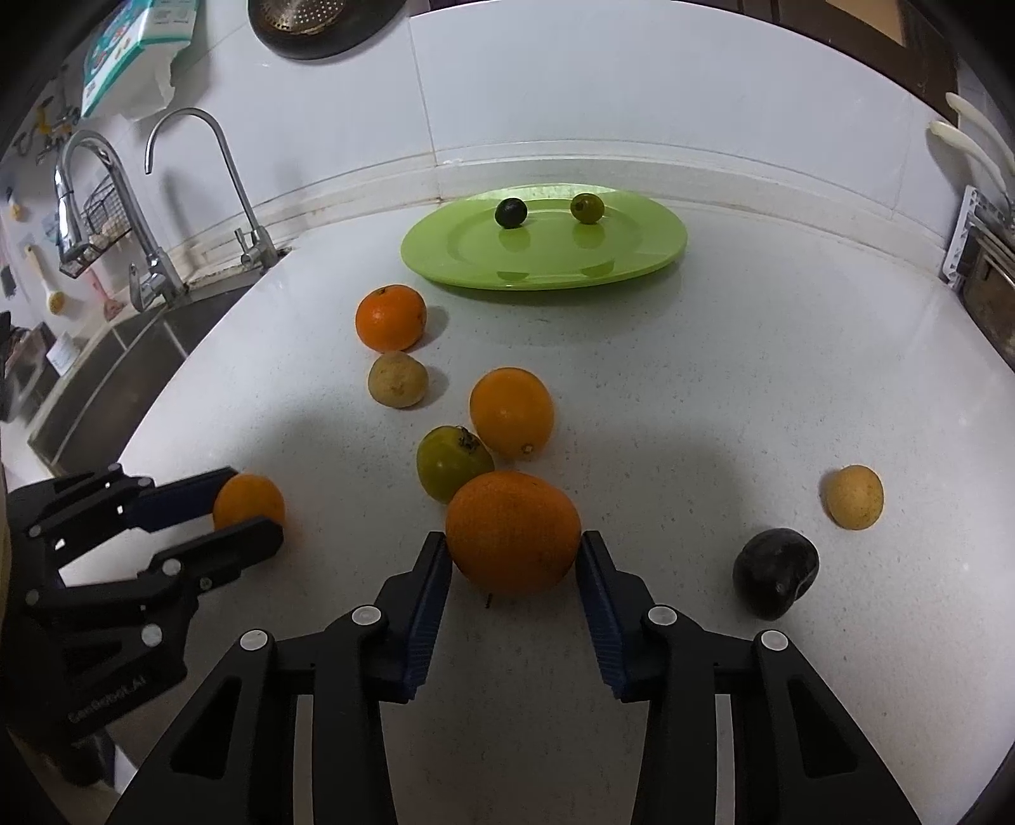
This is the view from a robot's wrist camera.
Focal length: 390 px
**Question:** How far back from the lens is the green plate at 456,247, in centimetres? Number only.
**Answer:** 27.9

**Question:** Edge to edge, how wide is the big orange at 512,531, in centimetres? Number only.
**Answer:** 3.7

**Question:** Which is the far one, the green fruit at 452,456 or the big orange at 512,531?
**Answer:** green fruit

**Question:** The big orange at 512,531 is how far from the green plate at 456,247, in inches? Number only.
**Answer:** 9.9

